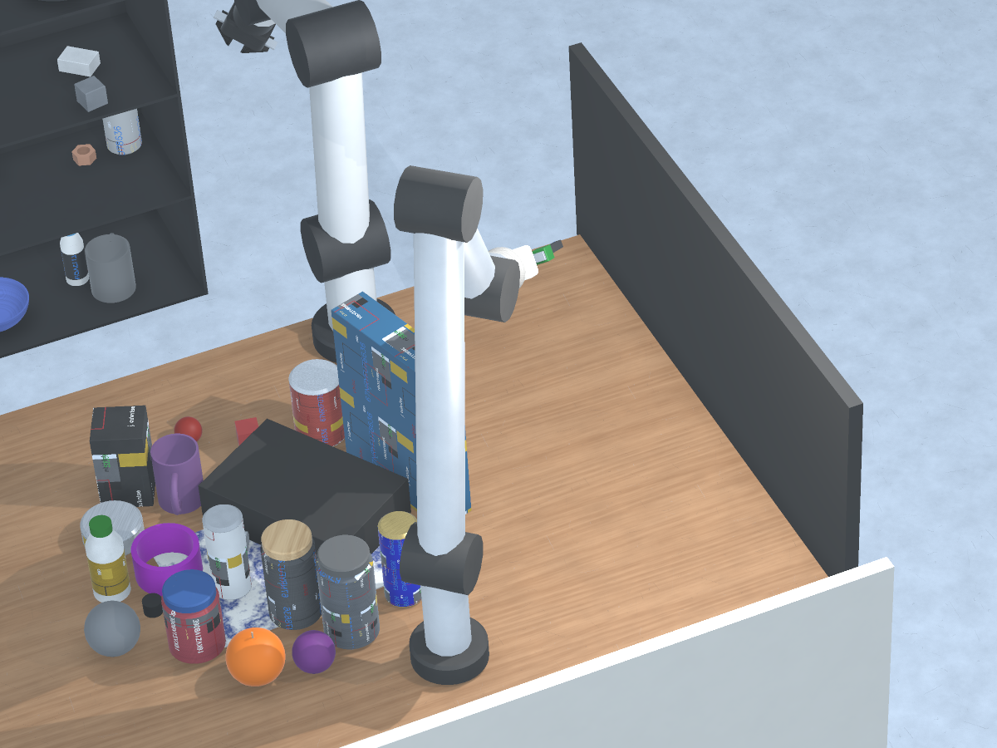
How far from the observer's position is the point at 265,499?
4.535m

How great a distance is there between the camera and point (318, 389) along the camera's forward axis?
463.2 cm

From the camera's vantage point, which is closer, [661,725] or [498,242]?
[661,725]

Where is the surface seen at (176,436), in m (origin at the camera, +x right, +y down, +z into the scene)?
(-0.441, 0.086, 4.608)

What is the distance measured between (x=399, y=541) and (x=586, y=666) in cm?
34.1

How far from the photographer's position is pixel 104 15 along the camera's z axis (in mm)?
6302

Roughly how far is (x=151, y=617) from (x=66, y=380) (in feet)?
6.097

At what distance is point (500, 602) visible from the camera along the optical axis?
14.635ft

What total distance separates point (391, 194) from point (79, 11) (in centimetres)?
93.5

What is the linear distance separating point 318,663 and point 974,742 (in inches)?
60.59

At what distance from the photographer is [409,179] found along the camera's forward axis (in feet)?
13.003

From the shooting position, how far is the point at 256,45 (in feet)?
16.323

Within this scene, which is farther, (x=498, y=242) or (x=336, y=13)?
(x=498, y=242)

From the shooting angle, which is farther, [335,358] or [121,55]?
[121,55]

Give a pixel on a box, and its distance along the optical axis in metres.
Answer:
(304, 486), 4.550 metres

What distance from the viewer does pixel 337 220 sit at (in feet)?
15.346

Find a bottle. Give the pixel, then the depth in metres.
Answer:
[106,561], 4.444 metres

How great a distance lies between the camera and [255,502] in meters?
4.532

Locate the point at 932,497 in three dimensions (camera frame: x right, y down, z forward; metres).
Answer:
(0.765, 0.217, 5.920)
